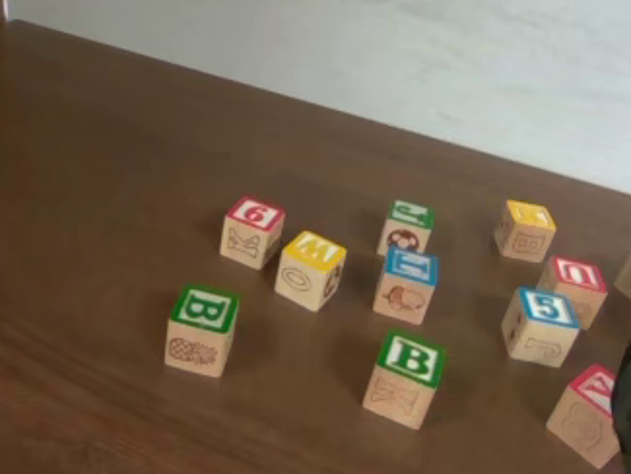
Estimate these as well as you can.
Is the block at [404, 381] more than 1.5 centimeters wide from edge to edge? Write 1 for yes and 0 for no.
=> 1
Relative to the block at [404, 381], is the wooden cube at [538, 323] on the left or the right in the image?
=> Right.
